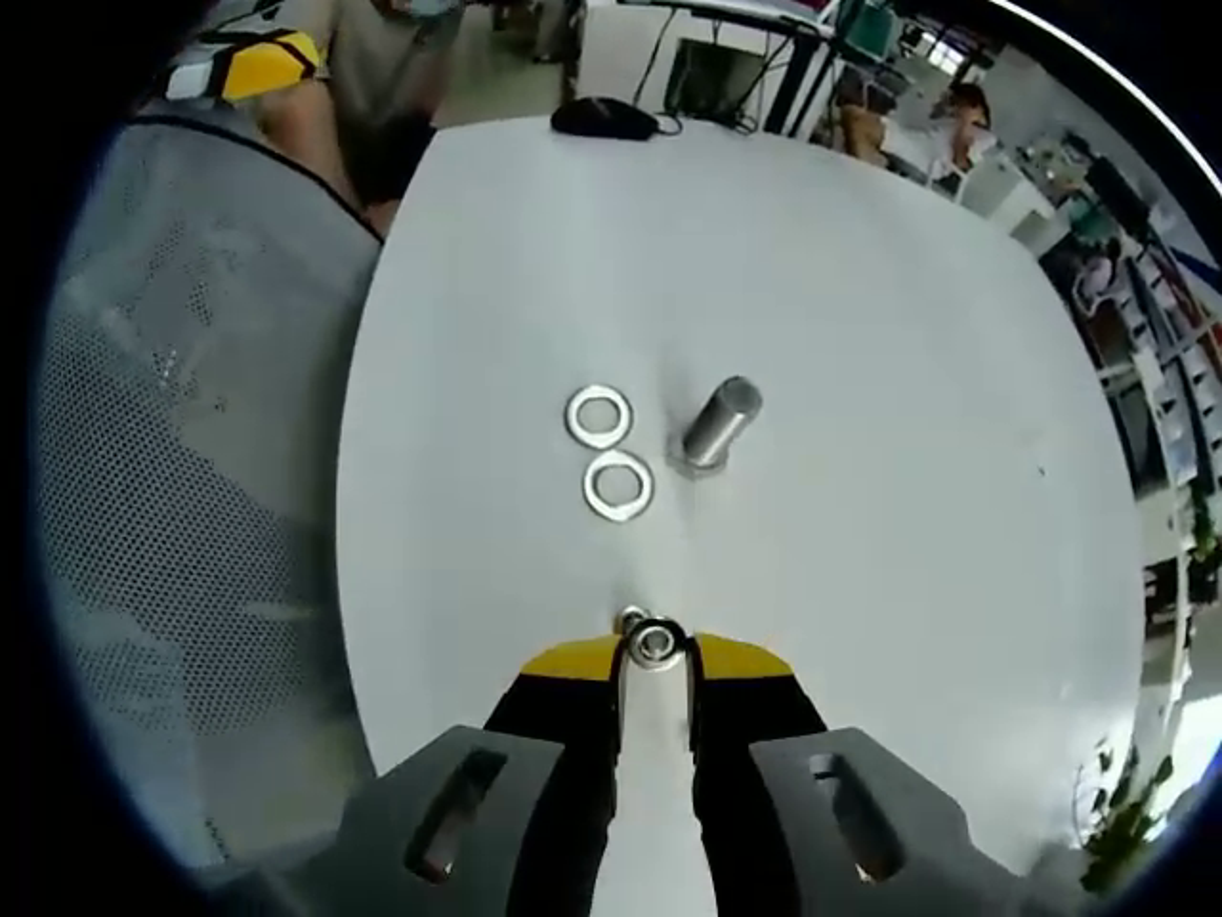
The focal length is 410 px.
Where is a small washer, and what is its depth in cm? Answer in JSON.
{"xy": [596, 392], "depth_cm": 21.7}
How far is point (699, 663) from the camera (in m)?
0.088
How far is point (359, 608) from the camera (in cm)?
16.1
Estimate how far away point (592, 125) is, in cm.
30.3
